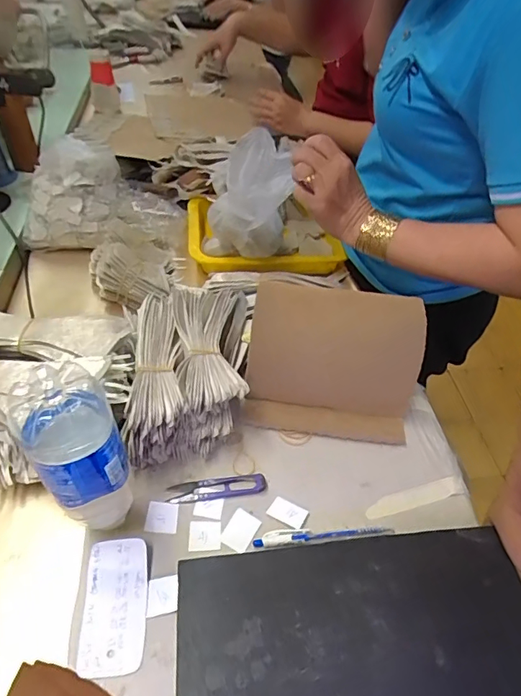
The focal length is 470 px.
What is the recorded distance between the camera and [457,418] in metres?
1.525

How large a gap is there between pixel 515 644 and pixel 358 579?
132mm

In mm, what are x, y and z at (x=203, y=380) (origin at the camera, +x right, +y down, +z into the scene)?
(-58, 33, 476)

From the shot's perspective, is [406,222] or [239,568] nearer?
[239,568]

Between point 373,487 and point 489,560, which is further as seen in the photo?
point 373,487

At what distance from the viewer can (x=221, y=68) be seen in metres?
1.310

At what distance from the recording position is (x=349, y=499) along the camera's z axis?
484mm

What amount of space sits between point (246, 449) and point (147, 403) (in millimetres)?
127

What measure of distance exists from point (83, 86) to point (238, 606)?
130.5cm

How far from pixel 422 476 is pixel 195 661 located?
0.286 m

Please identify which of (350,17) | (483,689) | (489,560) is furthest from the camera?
(350,17)

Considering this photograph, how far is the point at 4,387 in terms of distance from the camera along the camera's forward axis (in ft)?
1.396

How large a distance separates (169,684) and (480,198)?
0.564m

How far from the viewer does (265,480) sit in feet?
1.610

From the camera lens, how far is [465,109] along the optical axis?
445mm

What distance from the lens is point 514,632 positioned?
0.390 metres

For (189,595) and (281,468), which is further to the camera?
(281,468)

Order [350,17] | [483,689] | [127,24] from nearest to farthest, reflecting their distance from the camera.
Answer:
[483,689] < [350,17] < [127,24]

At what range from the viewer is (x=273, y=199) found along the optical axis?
0.586m

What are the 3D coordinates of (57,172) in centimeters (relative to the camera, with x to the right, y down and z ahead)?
(-30.3, -26.2, 70.0)

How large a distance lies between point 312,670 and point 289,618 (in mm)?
40

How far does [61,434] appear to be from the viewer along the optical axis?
32.1 centimetres

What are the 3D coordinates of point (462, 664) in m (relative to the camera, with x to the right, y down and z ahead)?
(0.161, 0.252, 0.372)
